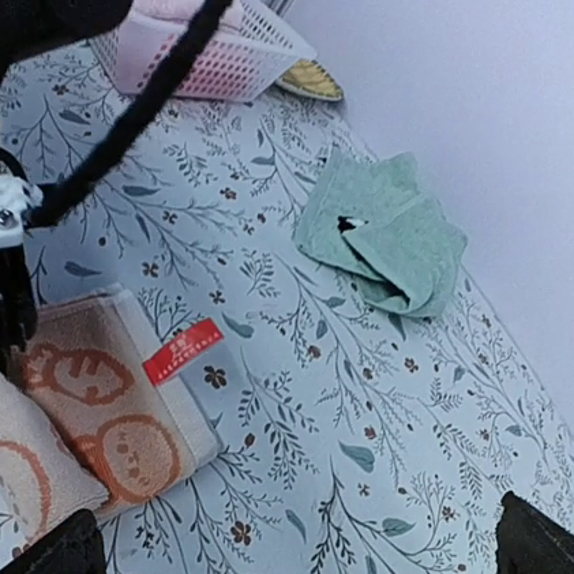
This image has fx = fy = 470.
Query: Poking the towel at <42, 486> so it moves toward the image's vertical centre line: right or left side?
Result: left
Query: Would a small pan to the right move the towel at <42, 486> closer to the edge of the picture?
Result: yes
